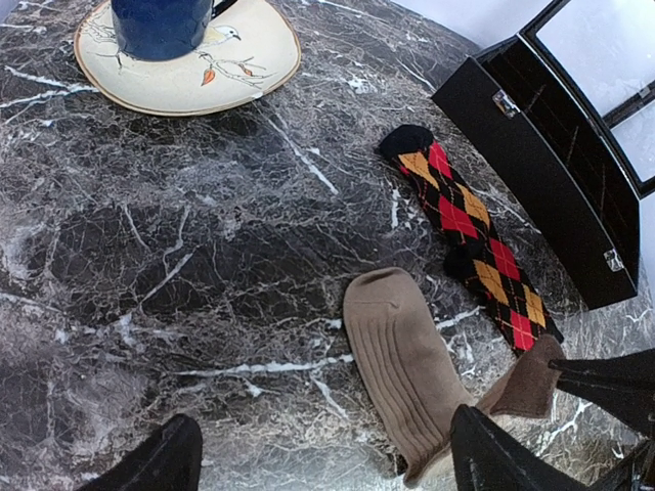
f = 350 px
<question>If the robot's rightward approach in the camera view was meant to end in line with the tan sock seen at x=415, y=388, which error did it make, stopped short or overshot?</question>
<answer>stopped short</answer>
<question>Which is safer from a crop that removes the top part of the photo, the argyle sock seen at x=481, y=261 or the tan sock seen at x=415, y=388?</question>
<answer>the tan sock</answer>
